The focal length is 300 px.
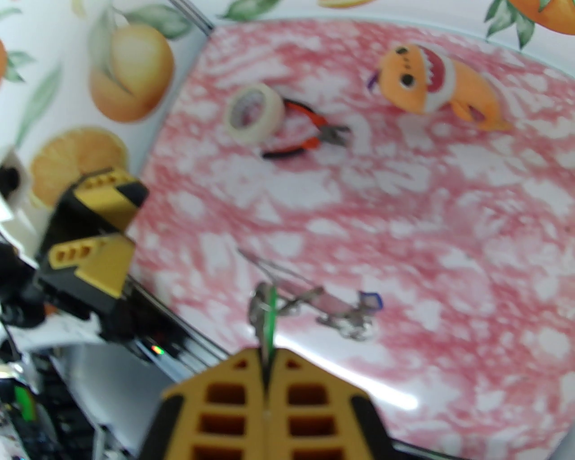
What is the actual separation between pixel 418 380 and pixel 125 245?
0.404 metres

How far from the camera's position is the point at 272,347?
8.6 cm

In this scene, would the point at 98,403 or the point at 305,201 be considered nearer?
the point at 305,201

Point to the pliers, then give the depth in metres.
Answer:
(329, 134), 0.465 metres

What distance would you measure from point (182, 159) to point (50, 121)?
35.0 cm

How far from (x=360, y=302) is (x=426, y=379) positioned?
161 millimetres

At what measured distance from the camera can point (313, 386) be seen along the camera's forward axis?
68 mm

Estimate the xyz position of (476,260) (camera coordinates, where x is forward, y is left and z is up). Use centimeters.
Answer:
(33.5, -28.7, -6.0)

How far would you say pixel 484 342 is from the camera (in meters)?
0.301

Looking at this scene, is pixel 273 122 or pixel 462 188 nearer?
pixel 462 188

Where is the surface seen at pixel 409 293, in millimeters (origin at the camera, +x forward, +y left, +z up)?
(374, -194, -105)

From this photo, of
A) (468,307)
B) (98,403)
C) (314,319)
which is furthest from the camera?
(98,403)

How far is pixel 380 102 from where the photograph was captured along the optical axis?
450 mm

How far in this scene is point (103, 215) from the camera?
0.215m

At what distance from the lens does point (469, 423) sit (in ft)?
0.889

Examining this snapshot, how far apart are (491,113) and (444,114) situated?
83mm

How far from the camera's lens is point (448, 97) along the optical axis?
34.9 cm

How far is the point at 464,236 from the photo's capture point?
35.1 centimetres
